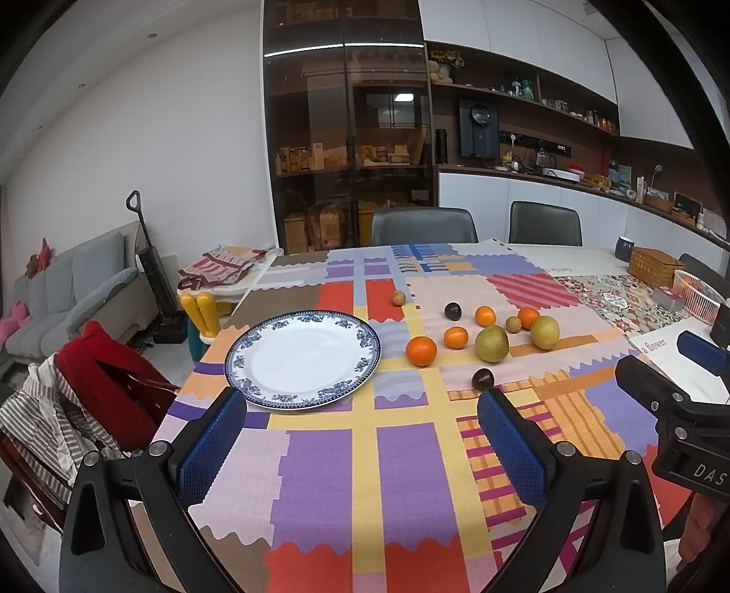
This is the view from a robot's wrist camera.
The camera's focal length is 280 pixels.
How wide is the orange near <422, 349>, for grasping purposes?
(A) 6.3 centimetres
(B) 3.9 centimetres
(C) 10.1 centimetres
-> (B)
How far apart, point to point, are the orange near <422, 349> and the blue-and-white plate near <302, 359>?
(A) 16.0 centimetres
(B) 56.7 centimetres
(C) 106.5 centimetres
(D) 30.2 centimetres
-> (A)
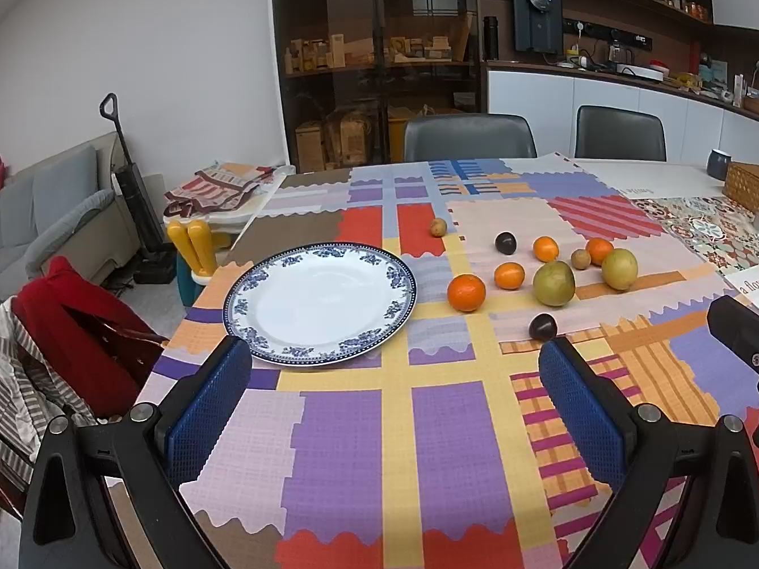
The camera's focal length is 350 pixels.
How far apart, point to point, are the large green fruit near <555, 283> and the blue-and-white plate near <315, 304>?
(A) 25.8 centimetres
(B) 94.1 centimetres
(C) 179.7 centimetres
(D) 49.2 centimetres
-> (A)
